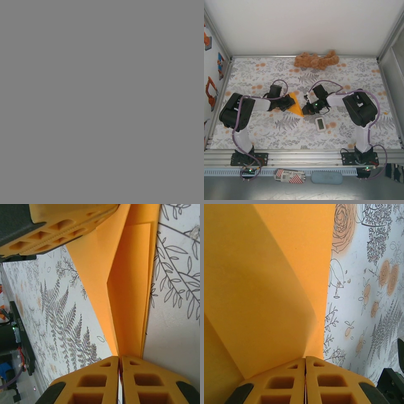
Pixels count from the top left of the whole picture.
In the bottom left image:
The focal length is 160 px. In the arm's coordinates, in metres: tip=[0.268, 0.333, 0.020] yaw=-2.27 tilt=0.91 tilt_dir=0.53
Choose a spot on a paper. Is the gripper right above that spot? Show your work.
Paper: pixel (129, 287)
Spot straight below the gripper: (128, 359)
Offset right in the image ~ 0.005 m
Offset up in the image ~ 0.044 m
Image right, in the arm's axes = (cos(yaw), sin(yaw)) = (cos(-2.27), sin(-2.27)) = (-0.644, -0.765)
Image up, in the arm's axes = (-sin(yaw), cos(yaw)) = (0.765, -0.644)
Move = offset right * image right + offset up * image up = 0.005 * (-0.644, -0.765) + 0.044 * (0.765, -0.644) = (0.030, -0.032) m
Target = tip + move = (0.268, 0.333) + (0.030, -0.032) = (0.298, 0.301) m
Distance to move = sqrt(0.030**2 + (-0.032)**2) = 0.044 m
Lined up (within 0.02 m)? 0.044 >= 0.02, so no
